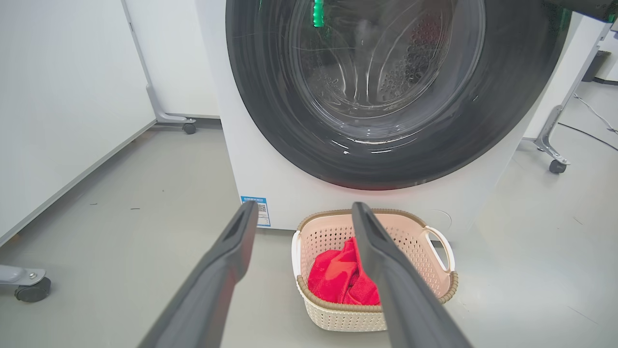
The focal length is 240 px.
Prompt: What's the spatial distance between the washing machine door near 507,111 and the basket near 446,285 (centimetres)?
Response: That's roughly 28.9 centimetres.

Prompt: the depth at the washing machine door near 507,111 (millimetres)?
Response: I'd estimate 340 millimetres.

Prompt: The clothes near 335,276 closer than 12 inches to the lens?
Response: no

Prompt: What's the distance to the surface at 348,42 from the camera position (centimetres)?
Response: Maybe 39.6 centimetres.

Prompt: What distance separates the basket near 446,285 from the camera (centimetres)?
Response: That's 39.0 centimetres.

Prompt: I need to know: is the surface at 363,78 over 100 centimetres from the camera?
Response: no

